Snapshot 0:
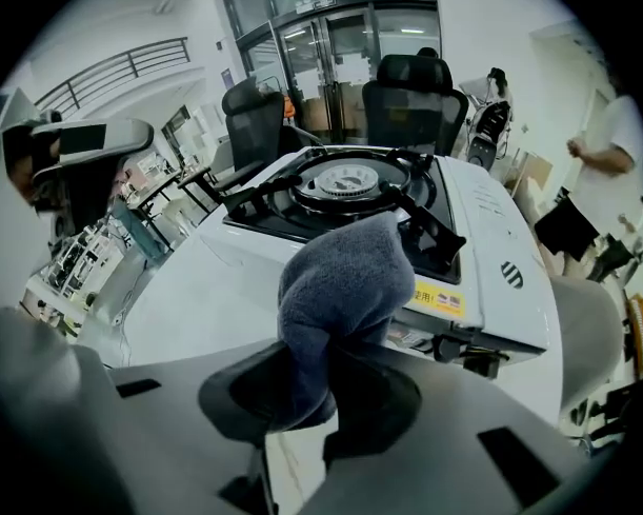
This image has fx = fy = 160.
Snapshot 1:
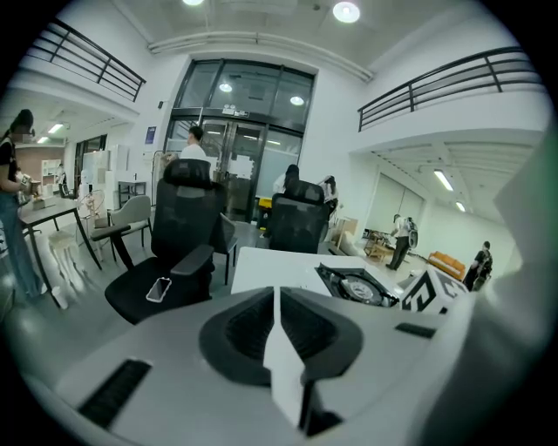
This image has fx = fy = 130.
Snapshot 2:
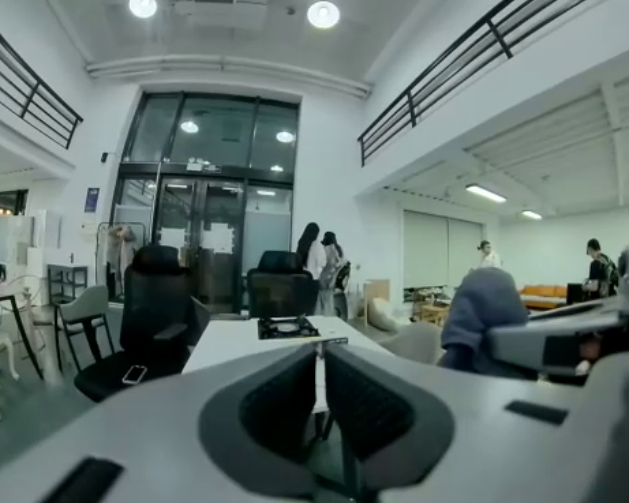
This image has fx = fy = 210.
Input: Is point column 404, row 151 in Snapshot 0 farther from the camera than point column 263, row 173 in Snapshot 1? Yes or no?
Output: No.
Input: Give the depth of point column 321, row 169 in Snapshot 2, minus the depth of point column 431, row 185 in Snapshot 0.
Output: 3650 millimeters.
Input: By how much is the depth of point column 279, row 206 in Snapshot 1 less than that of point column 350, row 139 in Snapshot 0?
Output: 1587 millimeters.
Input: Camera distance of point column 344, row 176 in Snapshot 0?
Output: Roughly 182 millimeters.
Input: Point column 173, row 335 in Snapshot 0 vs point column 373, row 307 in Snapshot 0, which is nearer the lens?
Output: Point column 373, row 307 in Snapshot 0.
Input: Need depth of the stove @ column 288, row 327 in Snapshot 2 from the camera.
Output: Roughly 751 millimeters.
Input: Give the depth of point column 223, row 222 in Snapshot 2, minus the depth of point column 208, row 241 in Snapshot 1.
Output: 2818 millimeters.
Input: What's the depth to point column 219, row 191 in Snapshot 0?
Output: Roughly 490 millimeters.
